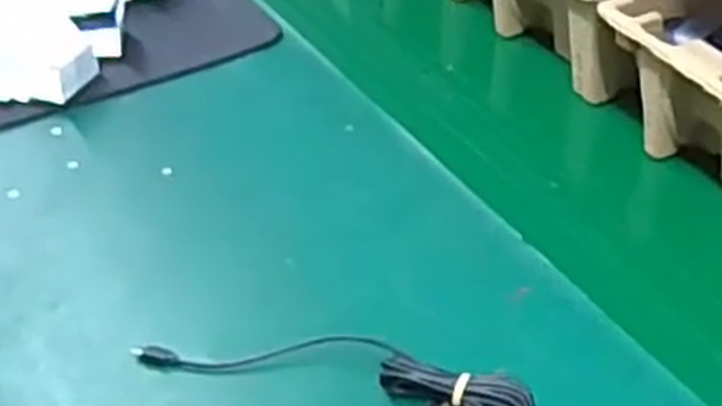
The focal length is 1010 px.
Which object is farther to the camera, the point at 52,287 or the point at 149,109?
the point at 149,109

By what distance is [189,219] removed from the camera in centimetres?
74.0

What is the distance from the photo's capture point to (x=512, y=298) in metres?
0.65

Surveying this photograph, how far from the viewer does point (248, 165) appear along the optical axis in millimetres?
784

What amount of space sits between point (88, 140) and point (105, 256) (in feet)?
0.48

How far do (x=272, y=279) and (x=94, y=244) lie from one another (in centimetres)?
12.8

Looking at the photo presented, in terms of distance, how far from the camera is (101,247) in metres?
0.72

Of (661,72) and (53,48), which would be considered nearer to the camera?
(661,72)

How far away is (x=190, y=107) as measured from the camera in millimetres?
857

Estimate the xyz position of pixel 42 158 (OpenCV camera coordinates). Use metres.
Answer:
(-0.233, -0.036, 0.810)

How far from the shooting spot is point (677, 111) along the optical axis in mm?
717

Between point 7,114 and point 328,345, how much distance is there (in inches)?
14.52

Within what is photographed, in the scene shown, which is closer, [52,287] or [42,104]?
[52,287]

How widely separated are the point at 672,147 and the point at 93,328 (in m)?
0.42

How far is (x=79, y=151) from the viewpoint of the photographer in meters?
0.82

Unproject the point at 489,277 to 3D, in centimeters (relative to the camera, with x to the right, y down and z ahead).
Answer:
(8.4, 4.9, 66.5)

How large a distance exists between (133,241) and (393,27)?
0.47m

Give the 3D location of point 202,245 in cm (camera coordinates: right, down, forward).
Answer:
(-10.4, 2.7, 71.7)

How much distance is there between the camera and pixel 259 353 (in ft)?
2.09

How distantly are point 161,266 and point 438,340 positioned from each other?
0.640ft

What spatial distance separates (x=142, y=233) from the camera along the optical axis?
73.4 centimetres
